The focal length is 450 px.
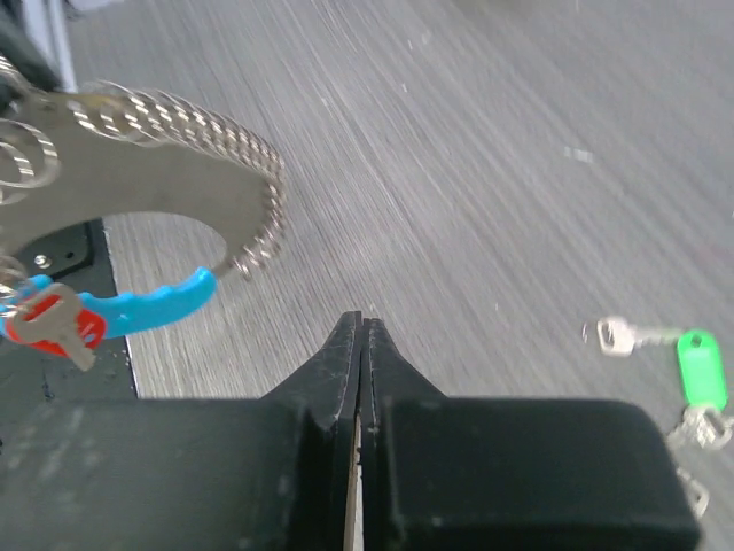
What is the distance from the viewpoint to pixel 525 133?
36.3 centimetres

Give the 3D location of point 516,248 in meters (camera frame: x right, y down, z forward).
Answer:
(0.106, -0.019, 0.321)

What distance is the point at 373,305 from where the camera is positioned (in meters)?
0.315

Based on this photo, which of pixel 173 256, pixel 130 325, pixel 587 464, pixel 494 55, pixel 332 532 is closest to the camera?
pixel 587 464

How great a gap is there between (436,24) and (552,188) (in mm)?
211

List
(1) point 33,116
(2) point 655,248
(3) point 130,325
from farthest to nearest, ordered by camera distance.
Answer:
(2) point 655,248 → (3) point 130,325 → (1) point 33,116

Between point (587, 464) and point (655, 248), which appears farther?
point (655, 248)

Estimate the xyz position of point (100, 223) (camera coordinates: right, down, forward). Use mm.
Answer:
(-226, -43, 374)

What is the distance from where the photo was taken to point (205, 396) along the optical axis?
0.302 m

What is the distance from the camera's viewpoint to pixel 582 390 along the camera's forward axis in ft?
0.905

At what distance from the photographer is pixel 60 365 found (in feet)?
1.057

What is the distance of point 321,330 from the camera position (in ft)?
1.025

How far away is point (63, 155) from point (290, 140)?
0.250 meters

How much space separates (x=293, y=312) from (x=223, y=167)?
0.446 ft

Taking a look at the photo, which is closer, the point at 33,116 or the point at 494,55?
the point at 33,116

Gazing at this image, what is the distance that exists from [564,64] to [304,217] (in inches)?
10.42

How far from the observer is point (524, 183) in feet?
1.128

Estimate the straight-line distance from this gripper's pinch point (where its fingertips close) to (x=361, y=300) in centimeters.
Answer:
16.9

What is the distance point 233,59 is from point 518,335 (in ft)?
1.232

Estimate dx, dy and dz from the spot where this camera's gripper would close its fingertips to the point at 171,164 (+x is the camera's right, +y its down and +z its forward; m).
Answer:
(-0.080, -0.064, 0.037)

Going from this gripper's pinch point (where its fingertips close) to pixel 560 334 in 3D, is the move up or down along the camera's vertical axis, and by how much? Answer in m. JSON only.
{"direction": "down", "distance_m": 0.021}

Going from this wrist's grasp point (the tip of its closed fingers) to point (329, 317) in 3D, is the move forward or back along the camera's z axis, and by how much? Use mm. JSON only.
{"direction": "forward", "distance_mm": 167}

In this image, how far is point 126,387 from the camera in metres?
0.311

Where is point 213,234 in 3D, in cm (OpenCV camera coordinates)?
(-12.3, -3.2, 35.7)

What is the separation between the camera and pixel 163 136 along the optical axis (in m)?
0.176

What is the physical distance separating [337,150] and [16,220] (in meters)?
0.259

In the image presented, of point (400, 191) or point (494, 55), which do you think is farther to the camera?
point (494, 55)
